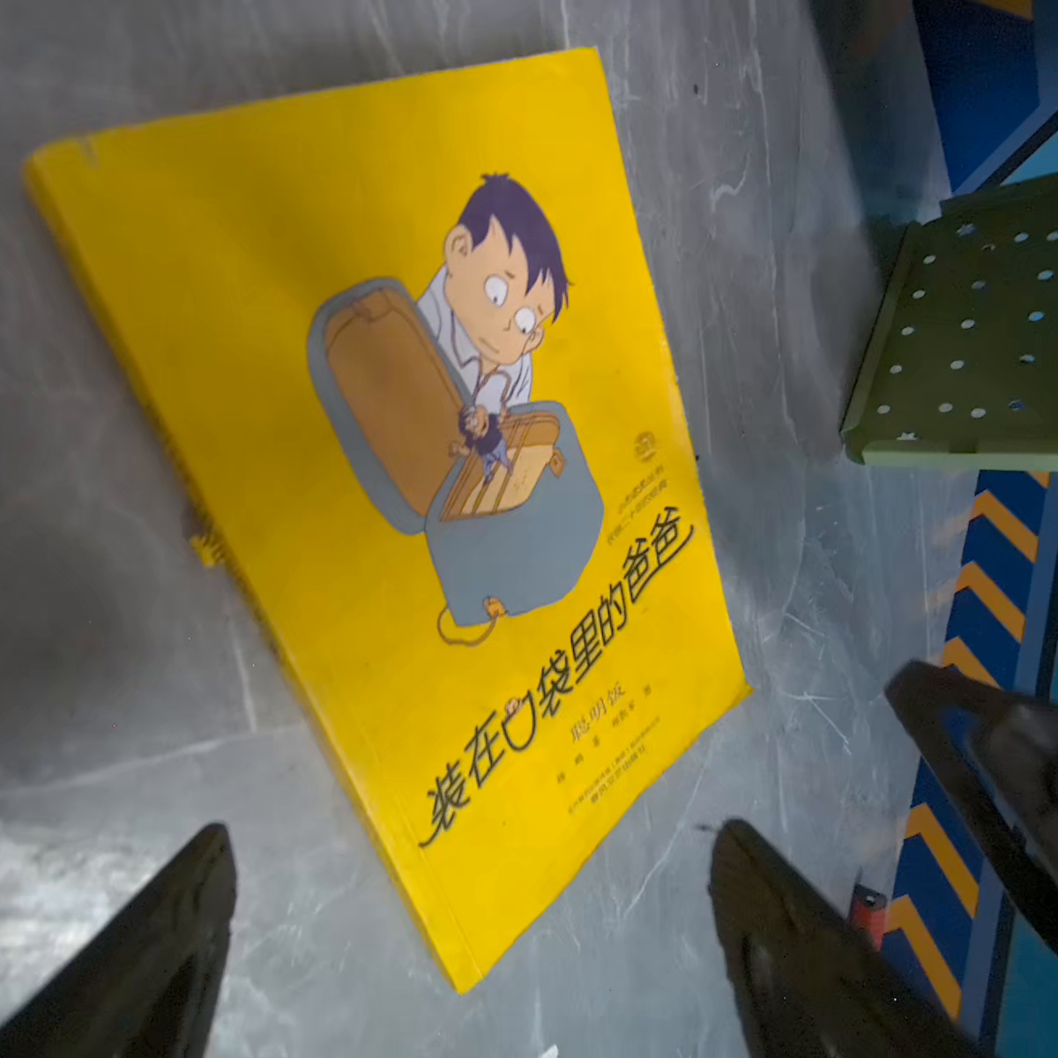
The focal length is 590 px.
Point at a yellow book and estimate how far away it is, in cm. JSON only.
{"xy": [361, 266], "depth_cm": 13.1}
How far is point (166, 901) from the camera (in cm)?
7.3
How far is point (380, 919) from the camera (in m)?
0.166
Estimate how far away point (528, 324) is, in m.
0.163
